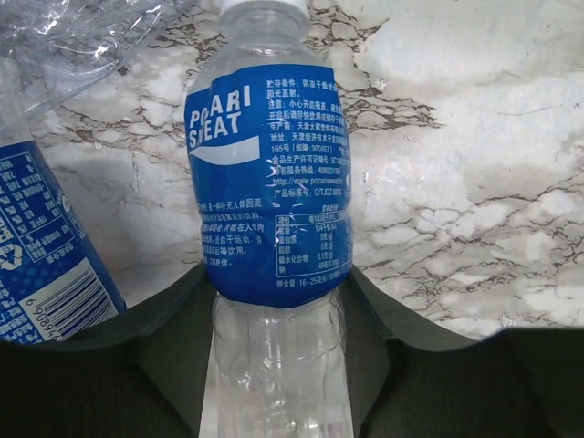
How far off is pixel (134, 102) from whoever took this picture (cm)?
Roughly 16.0 cm.

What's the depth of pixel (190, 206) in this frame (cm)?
Around 16.9 cm.

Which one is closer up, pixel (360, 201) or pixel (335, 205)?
That would be pixel (335, 205).

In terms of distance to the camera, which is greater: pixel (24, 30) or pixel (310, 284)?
That's pixel (24, 30).

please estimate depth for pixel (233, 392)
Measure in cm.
Pixel (233, 392) sits about 17.9 cm away.

